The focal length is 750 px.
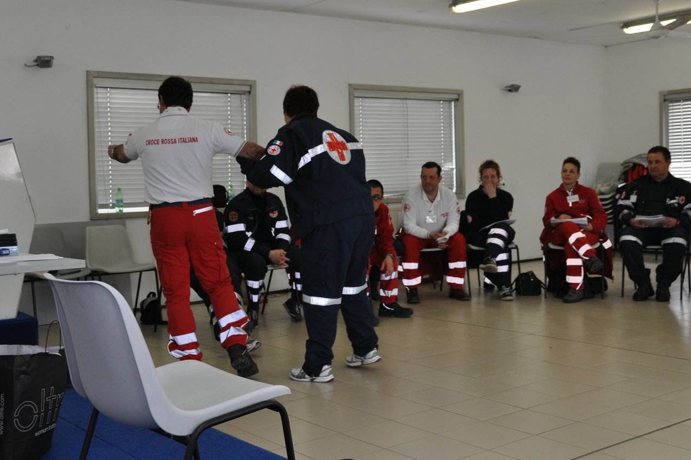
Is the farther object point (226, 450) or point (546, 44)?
point (546, 44)

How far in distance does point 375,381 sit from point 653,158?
4078 millimetres

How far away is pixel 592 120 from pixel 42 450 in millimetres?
9543

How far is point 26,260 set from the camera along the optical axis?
2791mm

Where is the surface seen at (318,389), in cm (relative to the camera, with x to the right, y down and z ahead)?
(-15, 87, 416)

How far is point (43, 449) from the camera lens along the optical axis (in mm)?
2997

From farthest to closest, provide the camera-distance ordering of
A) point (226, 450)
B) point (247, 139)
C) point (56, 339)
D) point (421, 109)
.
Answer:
point (421, 109), point (247, 139), point (56, 339), point (226, 450)

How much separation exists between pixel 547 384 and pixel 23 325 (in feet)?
9.76

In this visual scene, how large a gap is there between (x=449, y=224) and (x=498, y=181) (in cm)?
72

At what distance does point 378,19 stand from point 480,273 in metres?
3.09

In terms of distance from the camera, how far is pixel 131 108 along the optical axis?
7.02 m

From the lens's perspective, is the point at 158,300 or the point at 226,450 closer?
the point at 226,450

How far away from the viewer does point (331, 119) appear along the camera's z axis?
27.0 ft

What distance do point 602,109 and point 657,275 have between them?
4723mm

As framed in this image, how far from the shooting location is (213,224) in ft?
14.2

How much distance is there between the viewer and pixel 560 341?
5.31 m

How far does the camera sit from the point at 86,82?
663 centimetres

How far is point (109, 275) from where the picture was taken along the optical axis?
21.0ft

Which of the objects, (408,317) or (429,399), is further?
(408,317)

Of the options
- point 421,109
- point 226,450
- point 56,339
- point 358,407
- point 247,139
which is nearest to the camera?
point 226,450

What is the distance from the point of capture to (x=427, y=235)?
22.9 feet

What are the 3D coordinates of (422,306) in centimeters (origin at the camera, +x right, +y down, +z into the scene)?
(69, 69, 679)

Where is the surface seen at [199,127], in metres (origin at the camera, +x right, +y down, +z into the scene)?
(-0.84, -0.59, 4.29)
